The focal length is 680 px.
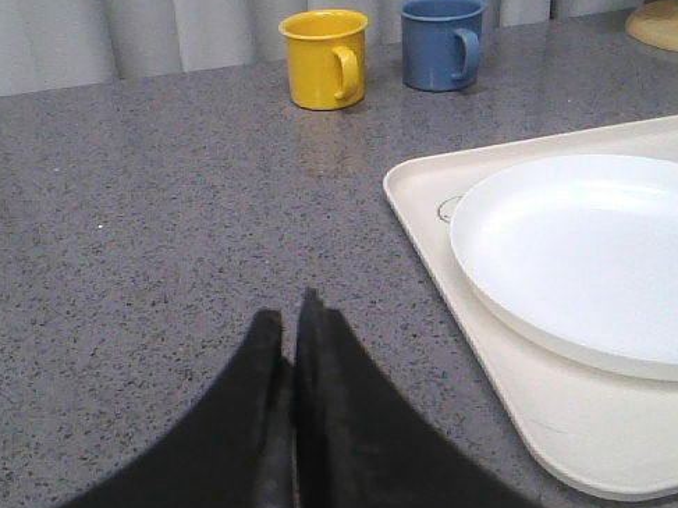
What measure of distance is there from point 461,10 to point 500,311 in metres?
0.371

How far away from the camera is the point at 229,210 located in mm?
461

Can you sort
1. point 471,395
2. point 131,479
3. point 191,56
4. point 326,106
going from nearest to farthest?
point 131,479
point 471,395
point 326,106
point 191,56

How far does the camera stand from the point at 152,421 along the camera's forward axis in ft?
1.032

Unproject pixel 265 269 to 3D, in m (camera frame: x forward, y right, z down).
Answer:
(0.404, -0.044, 0.009)

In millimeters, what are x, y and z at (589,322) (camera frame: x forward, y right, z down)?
(351, 124, 33)

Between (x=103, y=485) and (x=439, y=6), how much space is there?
0.620 metres

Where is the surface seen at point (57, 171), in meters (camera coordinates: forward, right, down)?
(0.525, -0.221, -0.064)

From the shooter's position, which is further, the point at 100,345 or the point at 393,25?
the point at 393,25

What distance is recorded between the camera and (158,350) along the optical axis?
1.156 ft

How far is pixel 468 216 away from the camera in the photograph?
41.3 centimetres

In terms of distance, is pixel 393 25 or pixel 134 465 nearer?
pixel 134 465

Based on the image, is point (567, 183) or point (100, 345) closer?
point (100, 345)

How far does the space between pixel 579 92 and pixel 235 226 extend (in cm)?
33.3

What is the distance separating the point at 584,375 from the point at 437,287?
0.084 metres

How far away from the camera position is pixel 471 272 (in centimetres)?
38.1

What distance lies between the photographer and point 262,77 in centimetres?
67.1

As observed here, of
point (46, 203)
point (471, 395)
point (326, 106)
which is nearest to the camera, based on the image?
point (471, 395)

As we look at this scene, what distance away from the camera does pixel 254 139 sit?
1.817 ft

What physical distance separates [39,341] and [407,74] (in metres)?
0.404

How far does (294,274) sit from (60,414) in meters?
0.144

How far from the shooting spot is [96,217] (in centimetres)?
46.4

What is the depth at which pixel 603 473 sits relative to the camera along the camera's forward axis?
11.12 inches
